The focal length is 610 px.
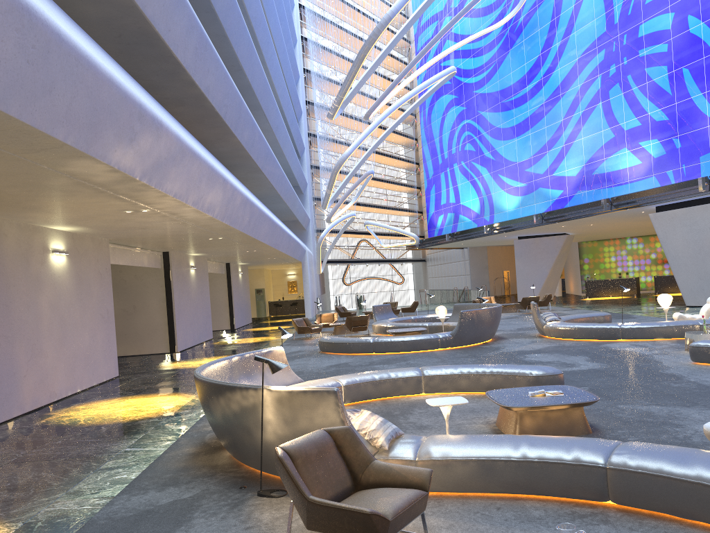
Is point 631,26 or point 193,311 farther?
point 631,26

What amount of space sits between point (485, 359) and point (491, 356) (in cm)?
45

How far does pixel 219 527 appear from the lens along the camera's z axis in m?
4.97

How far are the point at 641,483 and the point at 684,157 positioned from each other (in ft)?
75.9

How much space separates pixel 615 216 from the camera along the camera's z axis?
1151 inches

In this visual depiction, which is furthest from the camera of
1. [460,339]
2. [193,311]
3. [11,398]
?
[193,311]

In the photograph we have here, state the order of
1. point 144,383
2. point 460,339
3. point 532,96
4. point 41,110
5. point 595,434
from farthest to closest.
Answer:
point 532,96, point 460,339, point 144,383, point 595,434, point 41,110

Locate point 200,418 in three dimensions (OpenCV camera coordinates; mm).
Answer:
(-2351, 1999, 9364)

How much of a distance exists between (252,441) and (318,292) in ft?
136

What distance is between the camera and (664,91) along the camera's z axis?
24686mm

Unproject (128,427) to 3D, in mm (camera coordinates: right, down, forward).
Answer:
(-3364, 2084, 9132)

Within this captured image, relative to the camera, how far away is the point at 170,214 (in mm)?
11731

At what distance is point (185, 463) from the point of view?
6.93 m

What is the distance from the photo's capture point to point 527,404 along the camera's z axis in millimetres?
6899

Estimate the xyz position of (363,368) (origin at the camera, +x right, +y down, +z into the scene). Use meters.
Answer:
(0.19, 1.79, 13.68)

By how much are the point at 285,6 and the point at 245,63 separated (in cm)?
2171

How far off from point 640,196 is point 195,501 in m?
23.2

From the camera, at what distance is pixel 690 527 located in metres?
4.34

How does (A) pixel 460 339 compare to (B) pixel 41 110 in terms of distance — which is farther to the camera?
(A) pixel 460 339

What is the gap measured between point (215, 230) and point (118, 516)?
34.2 feet

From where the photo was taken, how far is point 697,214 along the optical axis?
23.6 m

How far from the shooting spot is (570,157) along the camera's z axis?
3045 centimetres
